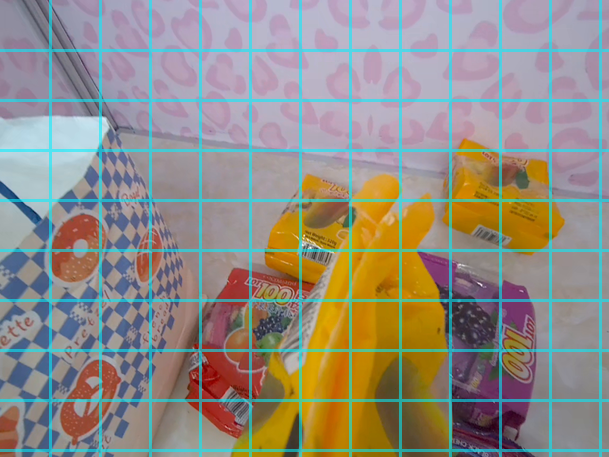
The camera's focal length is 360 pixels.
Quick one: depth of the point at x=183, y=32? 0.604 meters.
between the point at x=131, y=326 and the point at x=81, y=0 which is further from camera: The point at x=81, y=0.
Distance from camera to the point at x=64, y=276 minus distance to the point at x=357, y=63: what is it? -0.302 meters.
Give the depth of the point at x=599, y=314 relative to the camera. 0.418 meters.
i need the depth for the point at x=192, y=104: 0.708 meters.
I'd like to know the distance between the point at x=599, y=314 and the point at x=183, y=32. 0.715 meters.
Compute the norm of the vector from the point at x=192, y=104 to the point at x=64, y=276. 0.539 meters.
